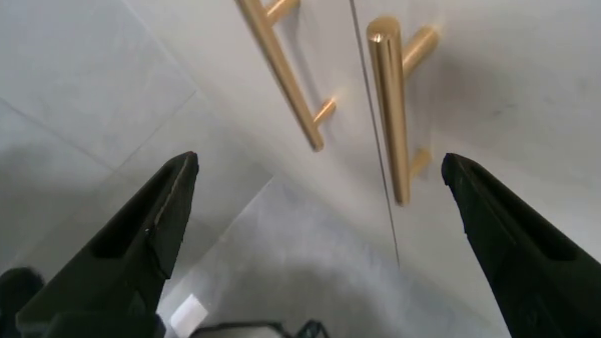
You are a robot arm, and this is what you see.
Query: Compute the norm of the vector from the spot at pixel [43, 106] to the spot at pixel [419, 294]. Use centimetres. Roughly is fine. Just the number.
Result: 74
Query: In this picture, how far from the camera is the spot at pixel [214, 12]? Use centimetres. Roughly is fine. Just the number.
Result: 27
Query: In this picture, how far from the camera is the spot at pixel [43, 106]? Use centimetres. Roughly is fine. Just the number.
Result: 46
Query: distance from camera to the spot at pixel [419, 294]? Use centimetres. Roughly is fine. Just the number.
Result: 69
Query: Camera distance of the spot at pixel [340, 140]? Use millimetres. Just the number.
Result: 292
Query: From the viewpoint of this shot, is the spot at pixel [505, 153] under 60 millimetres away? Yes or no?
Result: No
